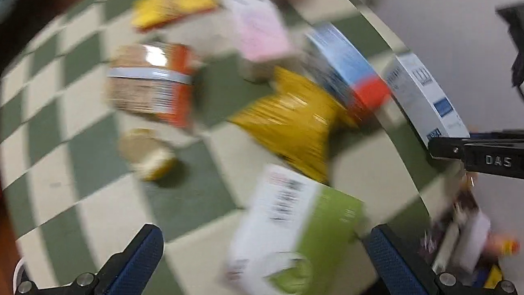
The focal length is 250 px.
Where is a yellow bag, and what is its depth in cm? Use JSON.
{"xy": [295, 121], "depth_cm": 18.5}
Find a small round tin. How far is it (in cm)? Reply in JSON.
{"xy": [149, 154], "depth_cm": 21.1}
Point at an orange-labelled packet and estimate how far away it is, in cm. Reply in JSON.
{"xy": [153, 80], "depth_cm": 20.5}
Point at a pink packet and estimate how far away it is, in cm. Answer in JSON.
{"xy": [258, 27], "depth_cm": 22.1}
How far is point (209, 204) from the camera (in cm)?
21.3
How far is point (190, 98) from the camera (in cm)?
23.8
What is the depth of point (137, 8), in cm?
25.8
